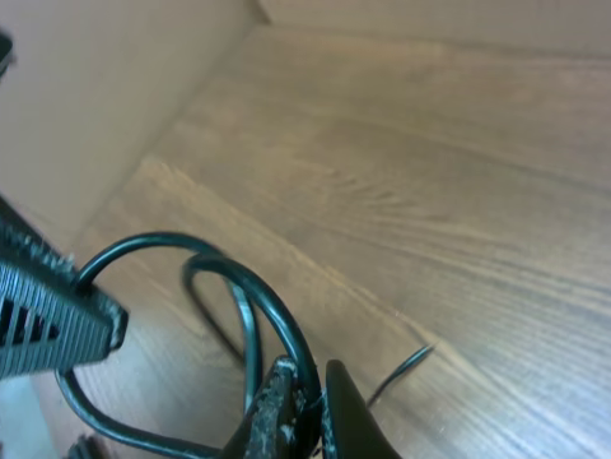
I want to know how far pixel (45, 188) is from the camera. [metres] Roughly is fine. 0.80 m
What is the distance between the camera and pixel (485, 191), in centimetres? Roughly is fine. 46 cm
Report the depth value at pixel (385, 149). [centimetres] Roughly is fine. 56 cm
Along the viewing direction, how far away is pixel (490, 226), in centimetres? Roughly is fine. 43 cm
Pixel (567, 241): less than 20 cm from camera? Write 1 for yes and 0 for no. 0
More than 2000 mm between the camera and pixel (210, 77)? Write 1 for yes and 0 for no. 0
